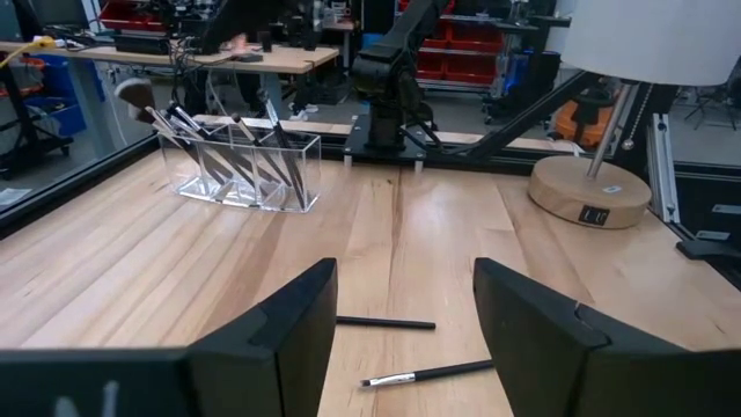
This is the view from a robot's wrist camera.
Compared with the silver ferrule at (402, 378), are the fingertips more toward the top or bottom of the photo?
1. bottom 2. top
2

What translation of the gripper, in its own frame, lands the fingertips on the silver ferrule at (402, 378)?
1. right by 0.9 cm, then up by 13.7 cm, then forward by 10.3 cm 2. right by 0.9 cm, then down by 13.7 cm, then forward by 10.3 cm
2

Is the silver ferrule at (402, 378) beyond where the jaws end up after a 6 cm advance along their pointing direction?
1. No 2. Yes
2

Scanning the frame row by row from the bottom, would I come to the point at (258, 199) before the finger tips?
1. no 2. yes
1

